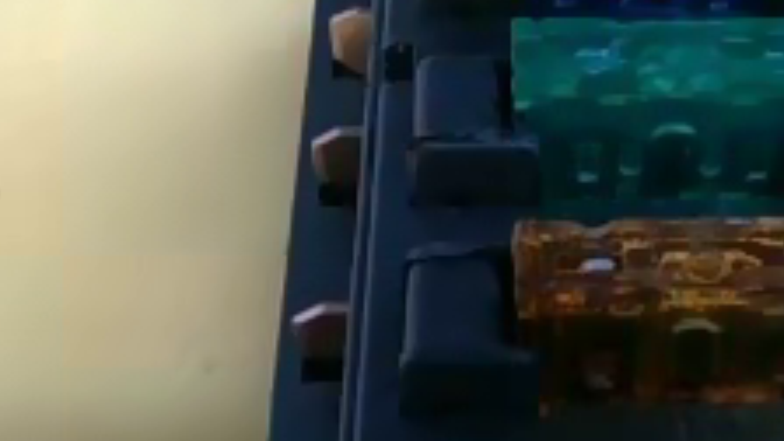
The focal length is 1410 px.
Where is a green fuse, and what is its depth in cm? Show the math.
Position in the image: (701, 110)
Endpoints: (682, 22), (682, 197)
Size in pixels = 197 - 22 = 175 px
True size ~ 1.1 cm
Depth = focal length * true size / size in pixels = 1410 * 1.1 / 175 = 8.9 cm
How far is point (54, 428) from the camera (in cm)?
10.8
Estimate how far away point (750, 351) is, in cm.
7.9
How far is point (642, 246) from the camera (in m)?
0.079
